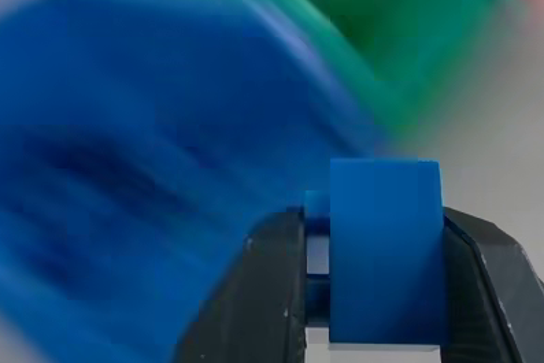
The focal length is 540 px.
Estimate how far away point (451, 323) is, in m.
0.08
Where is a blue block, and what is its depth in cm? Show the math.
Position in the image: (385, 252)
Edges: (374, 159), (377, 343)
Size in the image = sqrt((377 - 374)^2 + (343 - 159)^2) = 184 px
True size: about 2.9 cm
Depth = focal length * true size / size in the image = 540 * 2.9 / 184 = 8.5 cm
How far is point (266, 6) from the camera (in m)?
0.18
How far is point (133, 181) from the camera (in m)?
0.23
